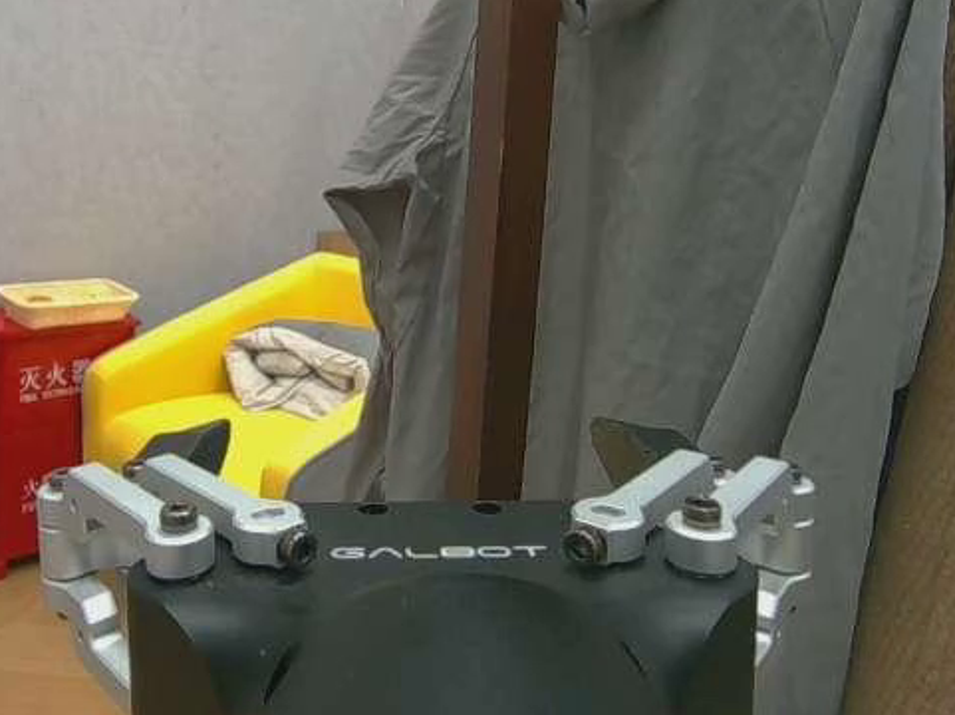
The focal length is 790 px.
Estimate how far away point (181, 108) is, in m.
2.17
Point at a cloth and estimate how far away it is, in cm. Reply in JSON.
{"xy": [286, 372], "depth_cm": 192.2}
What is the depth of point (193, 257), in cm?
224.5
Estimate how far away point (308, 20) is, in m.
2.42
